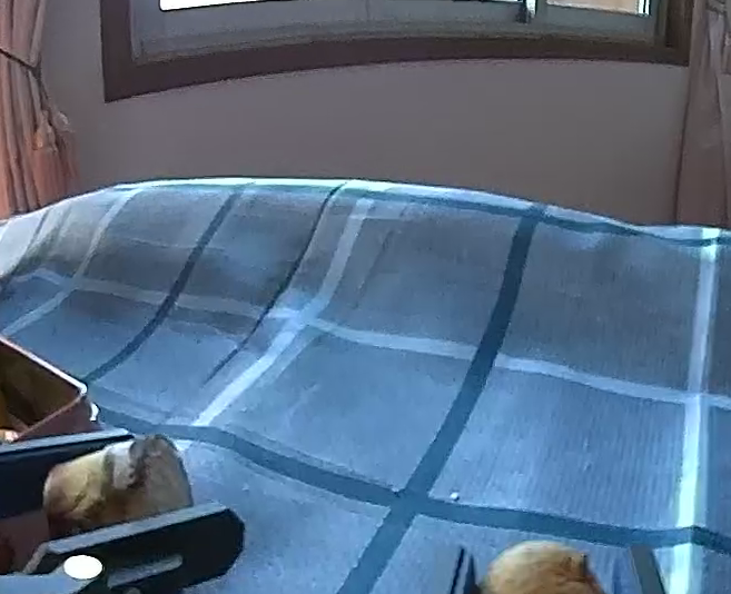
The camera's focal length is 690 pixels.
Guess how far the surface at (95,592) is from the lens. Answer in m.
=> Approximately 0.11 metres
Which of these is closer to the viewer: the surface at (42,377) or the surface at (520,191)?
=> The surface at (42,377)
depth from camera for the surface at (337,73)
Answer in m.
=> Approximately 1.43 metres
